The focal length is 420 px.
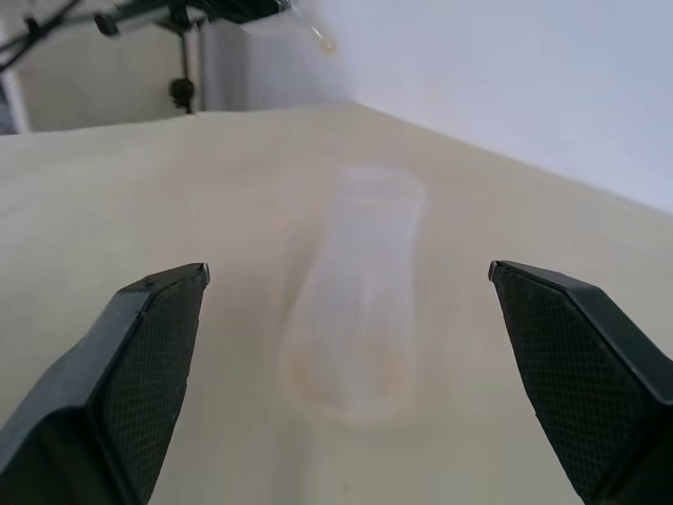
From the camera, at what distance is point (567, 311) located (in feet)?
0.235

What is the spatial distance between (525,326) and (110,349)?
7.7 cm

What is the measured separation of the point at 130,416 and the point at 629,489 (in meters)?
0.075

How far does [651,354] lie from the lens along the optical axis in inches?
2.43

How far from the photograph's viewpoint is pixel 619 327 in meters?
0.066

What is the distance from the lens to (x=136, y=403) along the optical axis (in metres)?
0.064

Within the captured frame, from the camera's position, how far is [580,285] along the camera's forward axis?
0.249ft

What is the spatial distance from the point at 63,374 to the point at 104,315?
12 millimetres

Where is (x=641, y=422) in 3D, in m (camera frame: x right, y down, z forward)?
(0.043, 0.024, 0.057)

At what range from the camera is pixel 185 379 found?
8.5 centimetres

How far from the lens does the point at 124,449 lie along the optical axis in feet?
0.200

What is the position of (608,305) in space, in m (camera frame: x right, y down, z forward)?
(0.048, 0.009, 0.071)

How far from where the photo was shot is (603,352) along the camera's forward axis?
0.064 meters

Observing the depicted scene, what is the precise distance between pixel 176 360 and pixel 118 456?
0.073 ft

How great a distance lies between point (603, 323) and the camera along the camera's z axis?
6.6 cm

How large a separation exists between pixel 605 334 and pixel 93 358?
0.078m

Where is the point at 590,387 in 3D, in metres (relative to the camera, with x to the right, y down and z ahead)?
(0.042, 0.022, 0.066)
